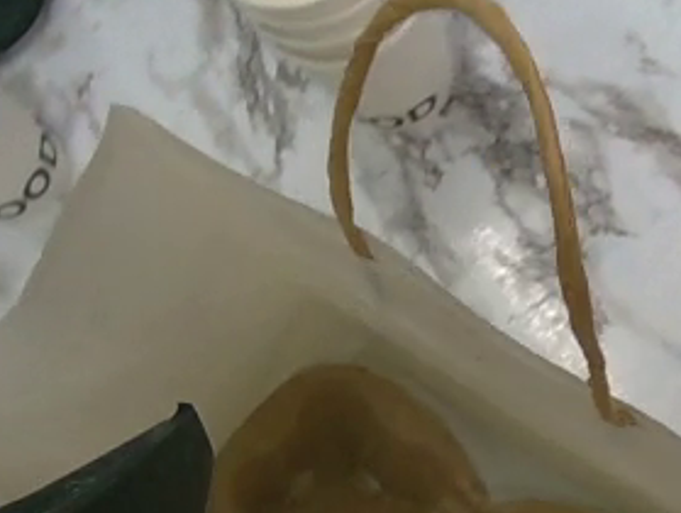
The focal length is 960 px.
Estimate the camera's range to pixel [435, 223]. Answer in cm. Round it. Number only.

52

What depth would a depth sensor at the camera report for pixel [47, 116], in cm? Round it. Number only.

61

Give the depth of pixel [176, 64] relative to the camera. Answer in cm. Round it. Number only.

59

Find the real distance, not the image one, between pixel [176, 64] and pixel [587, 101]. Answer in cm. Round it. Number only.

24

